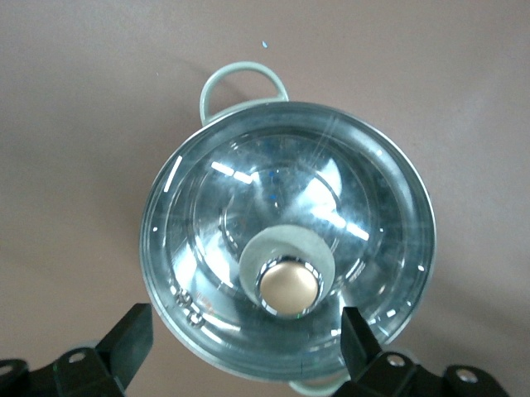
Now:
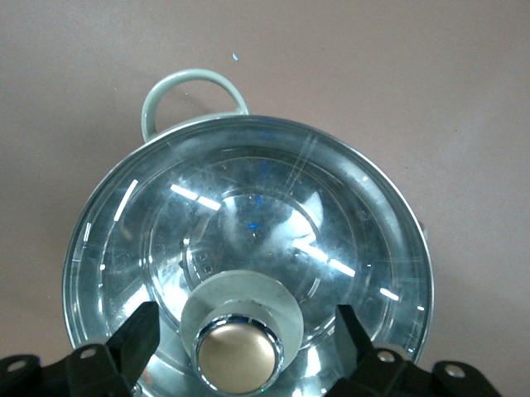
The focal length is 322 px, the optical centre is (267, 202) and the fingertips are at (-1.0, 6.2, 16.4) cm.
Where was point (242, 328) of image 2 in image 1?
[292, 265]
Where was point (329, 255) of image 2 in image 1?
[346, 220]
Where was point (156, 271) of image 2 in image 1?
[199, 234]
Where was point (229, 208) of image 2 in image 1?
[259, 179]
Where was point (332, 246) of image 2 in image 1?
[350, 212]
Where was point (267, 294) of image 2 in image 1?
[307, 242]
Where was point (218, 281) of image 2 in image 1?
[269, 233]
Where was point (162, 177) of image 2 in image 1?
[209, 155]
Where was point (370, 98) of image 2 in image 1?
[384, 81]
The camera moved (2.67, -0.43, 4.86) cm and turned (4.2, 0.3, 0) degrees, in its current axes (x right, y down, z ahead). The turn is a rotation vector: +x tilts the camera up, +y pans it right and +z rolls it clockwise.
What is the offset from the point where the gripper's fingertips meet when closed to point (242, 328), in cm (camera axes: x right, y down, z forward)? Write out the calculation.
In image 1: (292, 265)
Lens distortion: small
Without the rotation = (292, 265) rotated by (-4.2, -0.3, 0) degrees = (291, 290)
Disparity in x = 291 - 242 = 49 px
Pixels from centre = 291 - 267 = 24 px
Depth = (focal length * move right - pixels from centre * move ahead) / disparity = (322 * 2.67 - 24 * 4.86) / 49 = (859.74 - 116.64) / 49 = 743.1 / 49 = 15.2 cm
Right of the camera = (x - centre x) * depth / focal length = (242 - 267) * 15.2 / 322 = -1.2 cm
Down from the camera = (y - centre y) * depth / focal length = (328 - 202) * 15.2 / 322 = 5.9 cm
Offset = (right, down, depth) - fingertips = (-1.2, 5.9, 15.2) - (-1.0, 6.2, 16.4) = (-0.2, -0.3, -1.2) cm
Between the fingers? yes
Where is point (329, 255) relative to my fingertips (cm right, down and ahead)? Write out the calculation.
In image 1: (346, 220)
Lens distortion: small
Without the rotation = (346, 220) rotated by (-4.2, -0.3, 0) degrees = (345, 244)
Disparity in x = 345 - 329 = 16 px
Pixels from centre = 345 - 267 = 78 px
Depth = (focal length * move right - pixels from centre * move ahead) / disparity = (322 * 2.67 - 78 * 4.86) / 16 = (859.74 - 379.08) / 16 = 480.66 / 16 = 30.0 cm
Right of the camera = (x - centre x) * depth / focal length = (329 - 267) * 30.0 / 322 = 5.8 cm
Down from the camera = (y - centre y) * depth / focal length = (255 - 202) * 30.0 / 322 = 4.9 cm
Offset = (right, down, depth) - fingertips = (5.8, 4.9, 30.0) - (-1.0, 6.2, 16.4) = (6.8, -1.3, 13.6) cm
Between the fingers? no
